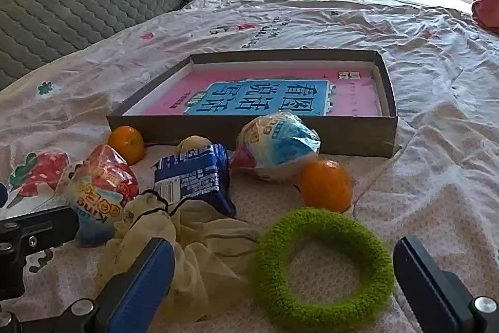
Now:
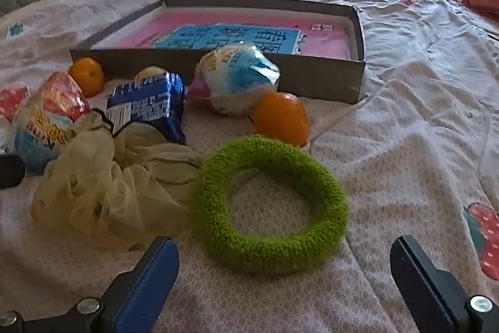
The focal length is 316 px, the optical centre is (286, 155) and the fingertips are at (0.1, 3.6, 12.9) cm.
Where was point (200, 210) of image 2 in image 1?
[262, 283]
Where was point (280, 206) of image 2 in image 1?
[332, 270]
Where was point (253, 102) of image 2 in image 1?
[297, 170]
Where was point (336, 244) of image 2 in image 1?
[385, 302]
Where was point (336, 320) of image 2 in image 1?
out of view
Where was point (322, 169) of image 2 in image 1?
[368, 234]
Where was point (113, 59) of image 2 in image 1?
[150, 123]
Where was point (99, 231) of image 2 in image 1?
[164, 305]
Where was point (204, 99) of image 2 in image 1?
[249, 169]
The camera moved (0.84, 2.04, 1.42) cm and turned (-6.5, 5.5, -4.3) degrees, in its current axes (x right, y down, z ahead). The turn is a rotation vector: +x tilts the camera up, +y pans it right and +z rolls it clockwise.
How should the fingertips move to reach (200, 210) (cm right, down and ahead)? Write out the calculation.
In image 1: (262, 283)
Lens distortion: too large to triangulate
Depth by eye ≈ 14.0 cm
Right of the camera = (x - centre x) × depth / focal length = (200 - 286) × 14.0 / 316 = -3.8 cm
Down from the camera = (y - centre y) × depth / focal length = (210 - 155) × 14.0 / 316 = 2.4 cm
From the fingertips = (right, down, depth) - fingertips = (-3.8, 2.4, 14.0) - (0.1, 3.6, 12.9) = (-3.9, -1.2, 1.1) cm
If I closed now, would that point be between the fingertips? maybe
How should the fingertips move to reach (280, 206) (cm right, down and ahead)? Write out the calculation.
In image 1: (332, 270)
Lens distortion: too large to triangulate
Depth by eye ≈ 16.9 cm
Right of the camera = (x - centre x) × depth / focal length = (280 - 286) × 16.9 / 316 = -0.3 cm
Down from the camera = (y - centre y) × depth / focal length = (206 - 155) × 16.9 / 316 = 2.7 cm
From the fingertips = (right, down, depth) - fingertips = (-0.3, 2.7, 16.9) - (0.1, 3.6, 12.9) = (-0.4, -0.9, 4.0) cm
If I closed now, would that point be between the fingertips? no
